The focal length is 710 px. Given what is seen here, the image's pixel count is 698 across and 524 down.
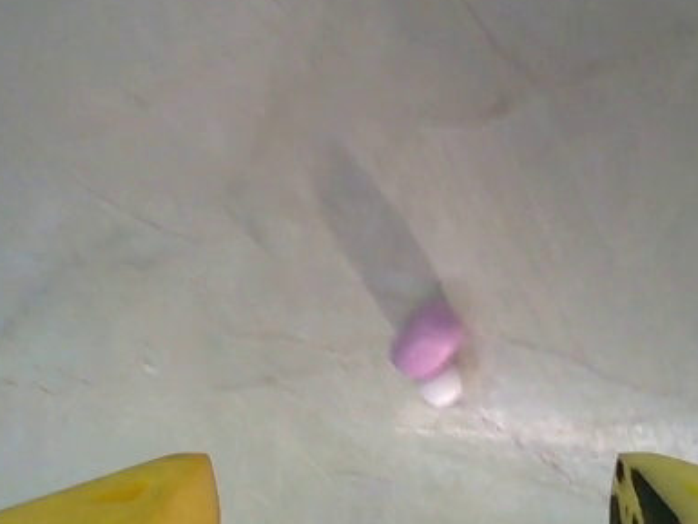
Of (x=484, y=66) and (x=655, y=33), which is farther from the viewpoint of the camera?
(x=484, y=66)

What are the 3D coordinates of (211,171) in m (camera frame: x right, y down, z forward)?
(-0.043, -0.029, 0.228)

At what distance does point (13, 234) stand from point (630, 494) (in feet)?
0.885

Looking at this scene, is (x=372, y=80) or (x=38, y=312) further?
(x=38, y=312)

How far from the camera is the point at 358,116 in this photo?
0.194 meters

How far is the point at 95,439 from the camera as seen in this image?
0.953 ft

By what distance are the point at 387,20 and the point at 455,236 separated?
5.9cm

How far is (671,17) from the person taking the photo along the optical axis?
0.478 ft

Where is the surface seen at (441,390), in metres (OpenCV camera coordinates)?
(0.025, 0.034, 0.192)

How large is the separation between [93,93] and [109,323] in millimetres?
84

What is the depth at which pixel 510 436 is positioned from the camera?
18.9 centimetres

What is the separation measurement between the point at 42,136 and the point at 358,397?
0.512ft

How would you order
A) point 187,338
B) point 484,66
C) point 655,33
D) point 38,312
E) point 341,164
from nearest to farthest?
point 655,33 → point 484,66 → point 341,164 → point 187,338 → point 38,312

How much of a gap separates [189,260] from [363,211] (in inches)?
2.82

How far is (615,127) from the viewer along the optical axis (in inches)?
6.19

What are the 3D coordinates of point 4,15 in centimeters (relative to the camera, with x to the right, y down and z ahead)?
(-12.8, -9.2, 26.8)

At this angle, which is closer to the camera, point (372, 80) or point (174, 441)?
point (372, 80)

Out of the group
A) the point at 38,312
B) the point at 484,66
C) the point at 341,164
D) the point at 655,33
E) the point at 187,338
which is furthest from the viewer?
the point at 38,312

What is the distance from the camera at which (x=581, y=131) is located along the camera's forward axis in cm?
16.2

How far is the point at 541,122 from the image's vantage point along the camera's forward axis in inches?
6.56

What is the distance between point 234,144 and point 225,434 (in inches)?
3.89

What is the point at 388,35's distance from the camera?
18.4 cm

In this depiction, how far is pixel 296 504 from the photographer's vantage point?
0.777ft
